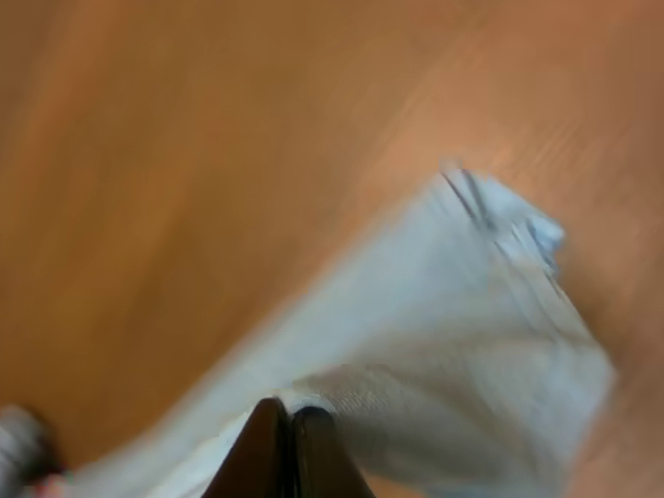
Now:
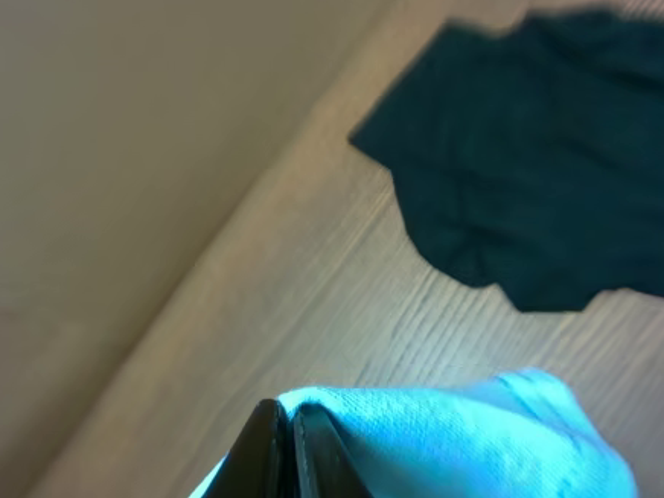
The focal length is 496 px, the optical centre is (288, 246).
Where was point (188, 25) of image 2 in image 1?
out of view
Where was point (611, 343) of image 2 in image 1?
[568, 0]
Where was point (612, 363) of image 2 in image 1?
[564, 29]
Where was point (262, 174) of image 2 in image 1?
out of view
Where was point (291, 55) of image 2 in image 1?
out of view
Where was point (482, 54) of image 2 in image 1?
out of view
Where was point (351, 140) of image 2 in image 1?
out of view
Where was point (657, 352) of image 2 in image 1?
[631, 5]
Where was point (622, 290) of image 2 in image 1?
out of view
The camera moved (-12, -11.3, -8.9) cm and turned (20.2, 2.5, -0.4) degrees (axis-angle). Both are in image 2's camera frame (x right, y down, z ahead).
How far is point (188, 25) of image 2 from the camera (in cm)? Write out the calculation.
Match in image 1: out of view, so can't triangulate
Depth by eye ≈ 46.6 cm
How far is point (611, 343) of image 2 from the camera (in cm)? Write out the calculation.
Match in image 1: (568, 0)
Lens distortion: small
Without the rotation = (568, 0) rotated by (-20.2, -2.5, 0.4) degrees = (516, 197)
Parallax in y = 197 − 343 = -146 px
Pixels from centre = 197 − 246 = -49 px
Depth = (focal length × move down − pixels from centre × move ahead) ÷ parallax = (496 × (-11.3) − (-49) × (-8.9)) ÷ (-146) = (-5604.8 − 436.1) ÷ (-146) = -6040.9 ÷ (-146) = 41.4 cm
